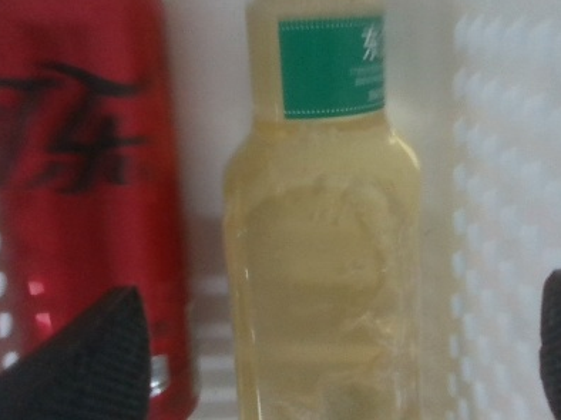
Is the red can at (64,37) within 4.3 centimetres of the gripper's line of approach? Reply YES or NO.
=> NO
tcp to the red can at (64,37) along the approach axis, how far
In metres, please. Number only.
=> 0.100
